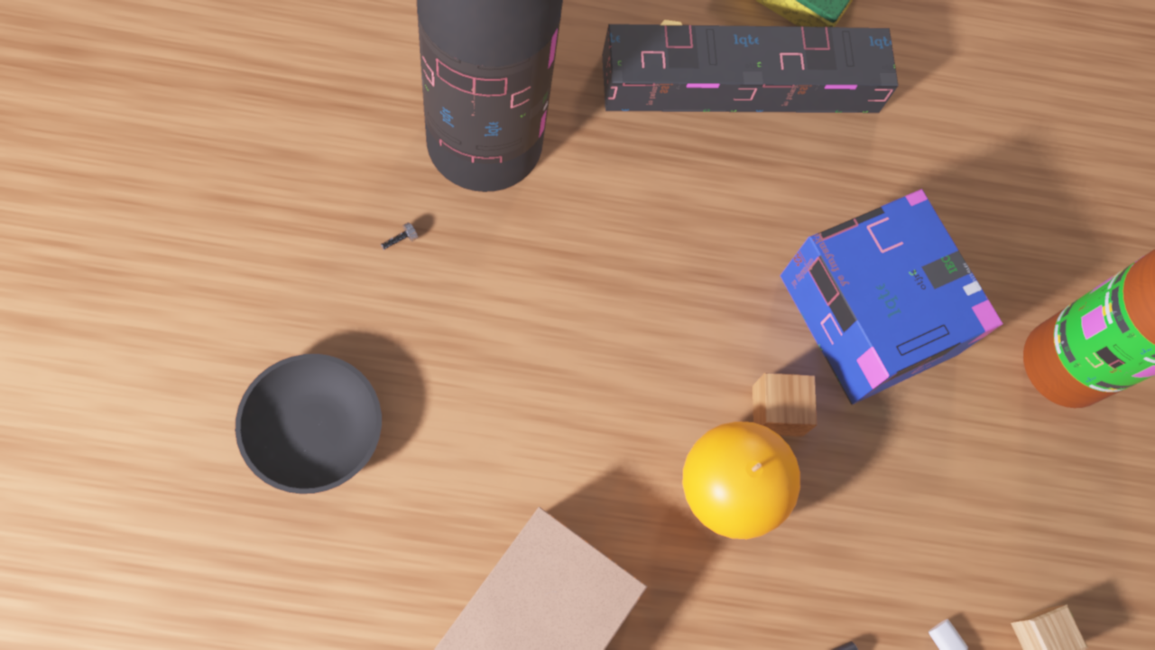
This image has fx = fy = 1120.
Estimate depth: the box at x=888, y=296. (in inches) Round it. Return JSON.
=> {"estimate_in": 25}
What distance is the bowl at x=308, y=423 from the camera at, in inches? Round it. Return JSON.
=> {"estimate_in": 26}
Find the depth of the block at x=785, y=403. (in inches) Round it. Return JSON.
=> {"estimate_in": 26}
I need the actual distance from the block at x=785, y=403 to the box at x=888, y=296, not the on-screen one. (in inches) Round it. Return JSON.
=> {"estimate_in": 3}
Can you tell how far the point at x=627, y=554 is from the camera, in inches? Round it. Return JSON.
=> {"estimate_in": 26}
